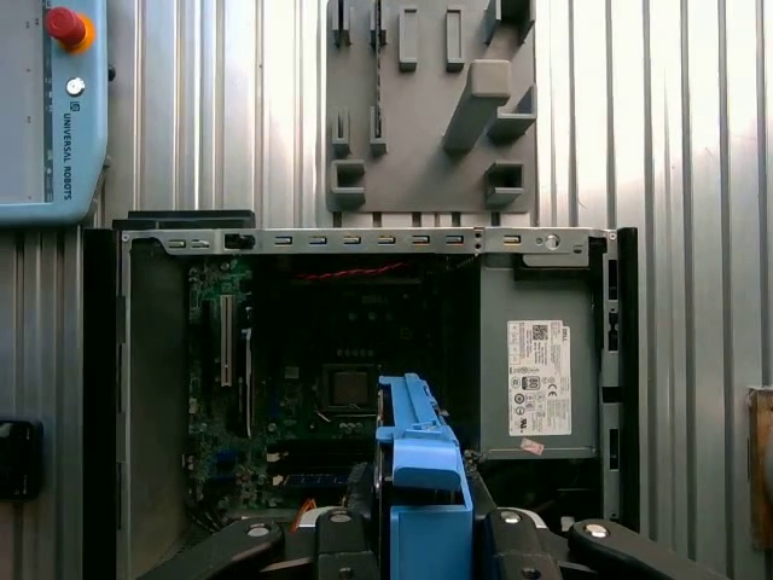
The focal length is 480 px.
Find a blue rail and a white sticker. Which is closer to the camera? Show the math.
Blue rail: at (417, 473), depth ≈ 12.0 cm
White sticker: at (540, 376), depth ≈ 32.2 cm
Depths: 12.0 < 32.2
Answer: blue rail
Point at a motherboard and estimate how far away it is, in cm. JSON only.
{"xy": [327, 387], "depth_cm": 45.5}
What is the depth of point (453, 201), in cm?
47.6
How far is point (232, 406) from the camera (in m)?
0.457
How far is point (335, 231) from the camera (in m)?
0.307
